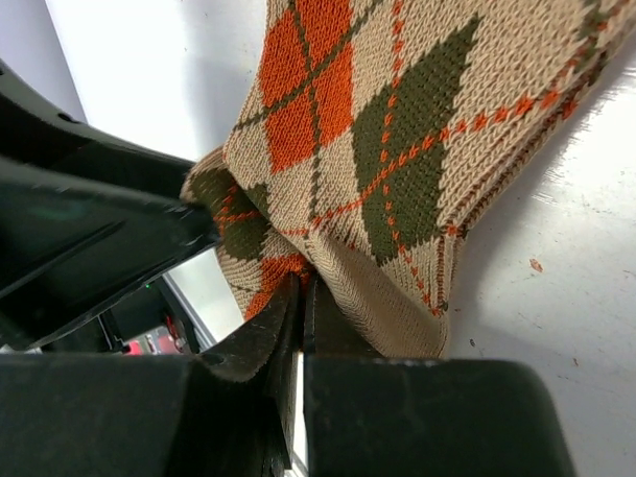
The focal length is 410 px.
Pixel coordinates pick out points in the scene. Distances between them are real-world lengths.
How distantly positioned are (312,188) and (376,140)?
0.093 feet

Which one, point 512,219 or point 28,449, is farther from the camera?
point 512,219

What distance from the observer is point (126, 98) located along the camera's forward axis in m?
0.32

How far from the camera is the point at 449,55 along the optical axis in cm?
7.0

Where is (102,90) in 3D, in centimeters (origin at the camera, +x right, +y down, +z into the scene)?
(-20.9, -14.4, 39.6)

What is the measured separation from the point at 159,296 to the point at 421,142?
0.48m

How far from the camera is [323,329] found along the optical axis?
0.09 meters

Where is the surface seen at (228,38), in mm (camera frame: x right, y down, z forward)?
(-33, -74, 149)

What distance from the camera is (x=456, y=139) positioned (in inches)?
2.89

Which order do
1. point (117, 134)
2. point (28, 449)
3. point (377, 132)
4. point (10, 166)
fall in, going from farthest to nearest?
point (117, 134) > point (10, 166) > point (377, 132) > point (28, 449)

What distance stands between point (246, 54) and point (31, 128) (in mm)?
94

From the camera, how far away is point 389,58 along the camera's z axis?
8.1 centimetres

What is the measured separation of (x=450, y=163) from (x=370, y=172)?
0.074ft

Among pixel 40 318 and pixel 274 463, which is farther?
pixel 40 318

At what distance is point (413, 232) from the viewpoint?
8.9cm

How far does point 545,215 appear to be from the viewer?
74 mm

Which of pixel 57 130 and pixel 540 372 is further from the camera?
pixel 57 130

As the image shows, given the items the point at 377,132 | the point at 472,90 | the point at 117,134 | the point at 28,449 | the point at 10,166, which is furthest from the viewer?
the point at 117,134

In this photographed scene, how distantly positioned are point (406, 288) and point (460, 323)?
0.02 meters

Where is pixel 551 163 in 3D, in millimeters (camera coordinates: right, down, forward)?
(40, -13, 70)

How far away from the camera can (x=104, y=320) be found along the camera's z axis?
1.557ft

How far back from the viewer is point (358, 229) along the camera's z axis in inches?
4.12
